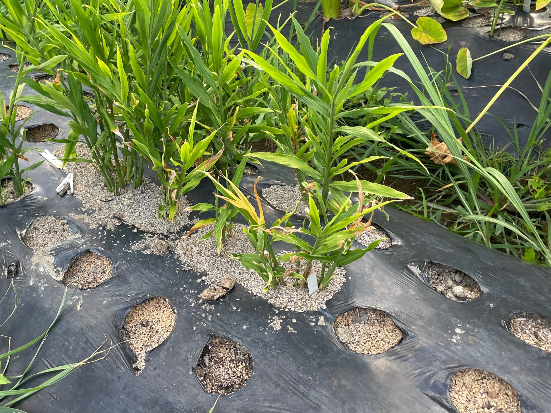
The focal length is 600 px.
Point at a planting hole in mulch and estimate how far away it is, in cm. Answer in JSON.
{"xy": [147, 328], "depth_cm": 85.6}
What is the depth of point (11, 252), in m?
0.97
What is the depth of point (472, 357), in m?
0.76
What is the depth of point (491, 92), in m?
1.36
